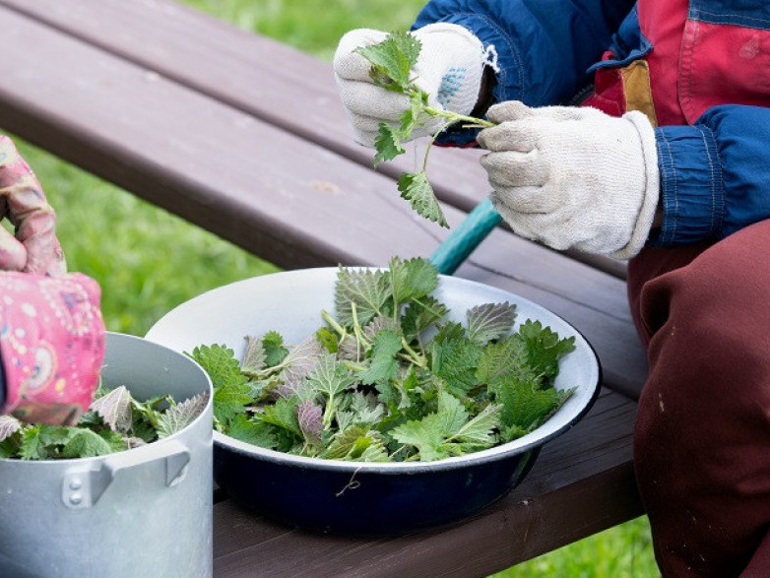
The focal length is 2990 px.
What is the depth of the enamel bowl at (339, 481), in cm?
224.1
